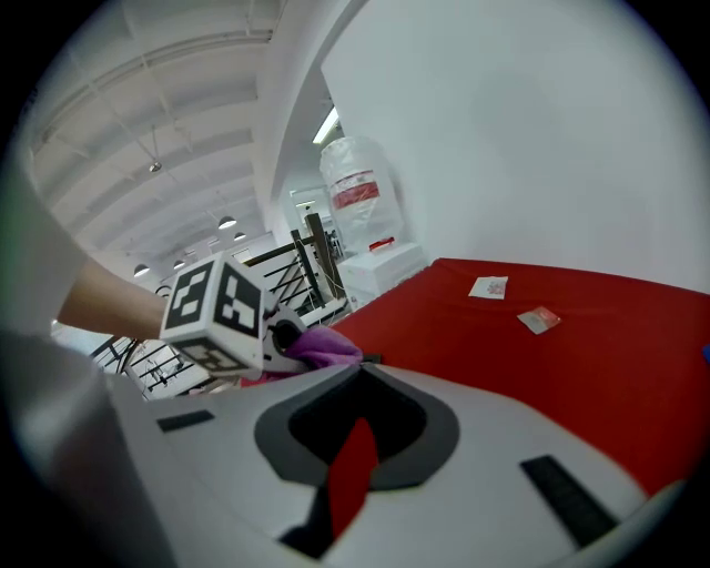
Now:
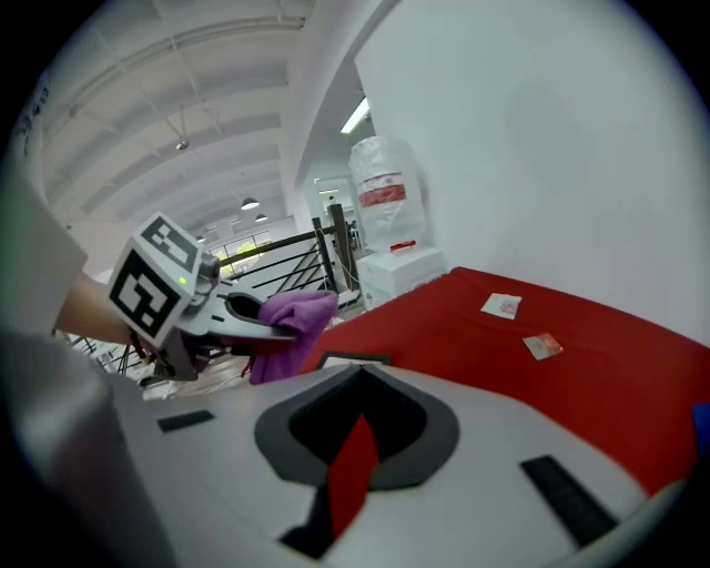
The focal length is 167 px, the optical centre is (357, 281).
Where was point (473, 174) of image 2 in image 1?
[443, 165]
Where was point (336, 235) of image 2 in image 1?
[316, 246]
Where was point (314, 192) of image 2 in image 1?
[291, 205]
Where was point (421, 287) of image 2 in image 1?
[404, 282]
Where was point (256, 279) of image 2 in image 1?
hidden
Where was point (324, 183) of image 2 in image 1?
[300, 195]
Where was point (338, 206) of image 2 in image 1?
[316, 216]
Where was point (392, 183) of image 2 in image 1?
[364, 181]
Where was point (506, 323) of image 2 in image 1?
[496, 303]
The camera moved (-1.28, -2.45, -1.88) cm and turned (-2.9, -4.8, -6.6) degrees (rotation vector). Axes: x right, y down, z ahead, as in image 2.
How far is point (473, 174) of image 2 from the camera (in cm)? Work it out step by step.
Match in image 1: (443, 165)
Lens distortion: too large to triangulate
Estimated depth ≈ 46.0 cm
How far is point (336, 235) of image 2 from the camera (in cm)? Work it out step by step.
Match in image 1: (316, 246)
Lens distortion: small
Without the rotation = (316, 246) rotated by (2.9, 4.8, 6.6) degrees = (335, 234)
Parallax in x = 335 - 336 = -1 px, too small to triangulate
Estimated depth ≈ 209.9 cm
